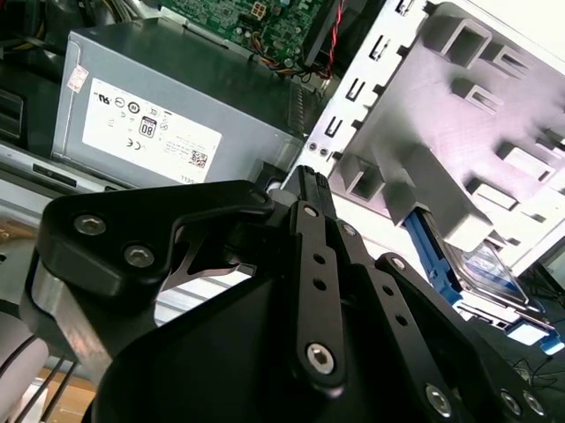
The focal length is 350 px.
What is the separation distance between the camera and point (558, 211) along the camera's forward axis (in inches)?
16.13

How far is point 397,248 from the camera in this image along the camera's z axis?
44.7cm

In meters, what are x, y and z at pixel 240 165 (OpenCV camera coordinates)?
(-0.026, -0.028, 0.217)

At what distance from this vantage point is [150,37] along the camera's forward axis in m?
0.238

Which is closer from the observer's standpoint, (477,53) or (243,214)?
(243,214)

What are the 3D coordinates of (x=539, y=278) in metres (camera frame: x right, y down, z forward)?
(0.943, 0.251, 1.263)

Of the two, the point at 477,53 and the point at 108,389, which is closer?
the point at 108,389

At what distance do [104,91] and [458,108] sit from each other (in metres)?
0.314

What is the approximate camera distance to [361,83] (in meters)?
0.175

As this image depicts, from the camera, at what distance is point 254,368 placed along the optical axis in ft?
0.211

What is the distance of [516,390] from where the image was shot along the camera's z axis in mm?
80

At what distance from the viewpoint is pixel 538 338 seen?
292mm

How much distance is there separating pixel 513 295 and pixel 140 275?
0.330 meters

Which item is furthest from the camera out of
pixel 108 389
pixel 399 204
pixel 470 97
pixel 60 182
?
pixel 399 204

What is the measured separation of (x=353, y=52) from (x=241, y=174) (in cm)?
9.6

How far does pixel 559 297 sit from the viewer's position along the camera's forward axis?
1.132 metres

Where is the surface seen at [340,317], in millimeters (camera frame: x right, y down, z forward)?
(13, 24, 76)

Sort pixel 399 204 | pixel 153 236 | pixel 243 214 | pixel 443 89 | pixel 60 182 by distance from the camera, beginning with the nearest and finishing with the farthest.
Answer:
pixel 153 236
pixel 243 214
pixel 60 182
pixel 443 89
pixel 399 204

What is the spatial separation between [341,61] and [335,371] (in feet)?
0.526

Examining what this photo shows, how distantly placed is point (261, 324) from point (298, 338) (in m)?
0.012

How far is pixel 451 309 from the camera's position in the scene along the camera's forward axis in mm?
104

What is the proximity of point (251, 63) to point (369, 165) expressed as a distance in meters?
0.157

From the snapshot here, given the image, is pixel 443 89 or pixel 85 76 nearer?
pixel 85 76
